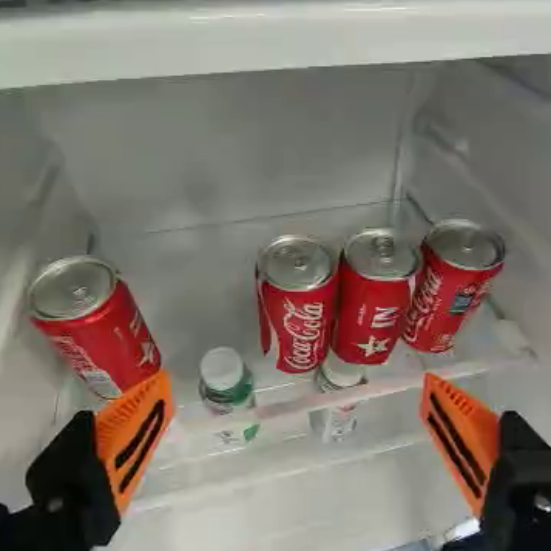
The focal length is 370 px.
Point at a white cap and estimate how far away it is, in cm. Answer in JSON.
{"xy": [223, 368], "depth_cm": 34.6}
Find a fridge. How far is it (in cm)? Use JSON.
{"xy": [150, 101], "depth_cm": 34.5}
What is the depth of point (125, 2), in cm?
9.4
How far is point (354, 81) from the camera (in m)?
0.376
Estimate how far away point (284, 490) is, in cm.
58.7
